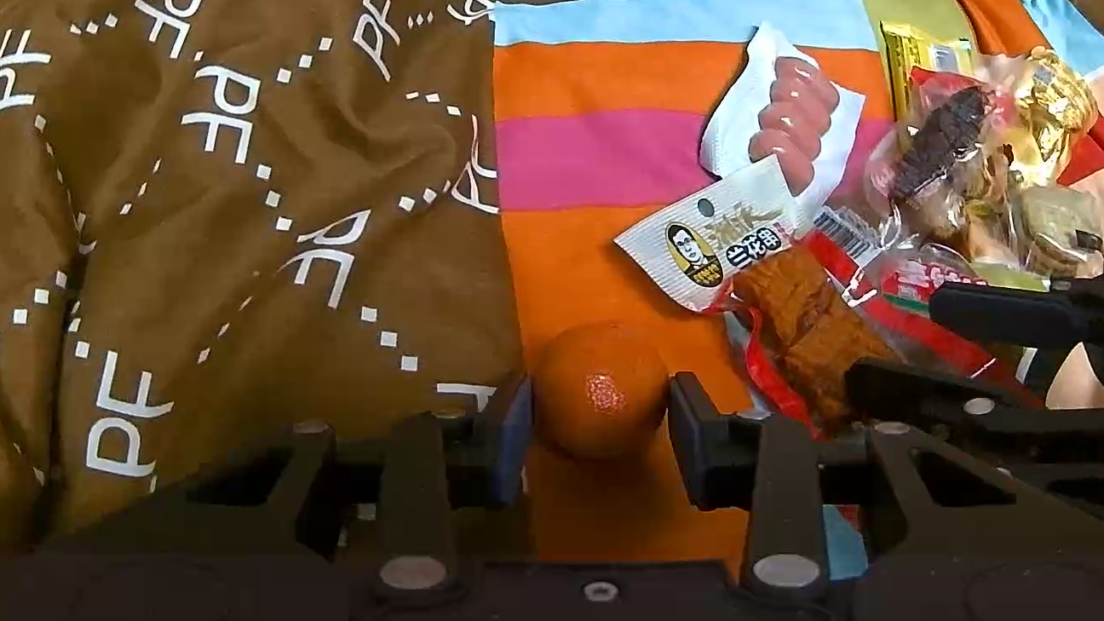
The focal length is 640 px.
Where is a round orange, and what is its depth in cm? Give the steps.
Location: (600, 380)
Endpoints: (594, 323), (608, 458)
Size in the image = √((608 - 594)² + (458 - 323)²) = 136 px
Actual size ≈ 3.2 cm
Depth = focal length × actual size / size in the image = 640 × 3.2 / 136 = 15.1 cm
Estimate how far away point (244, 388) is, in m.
0.136
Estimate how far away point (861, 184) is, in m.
0.265
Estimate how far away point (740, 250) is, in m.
0.227
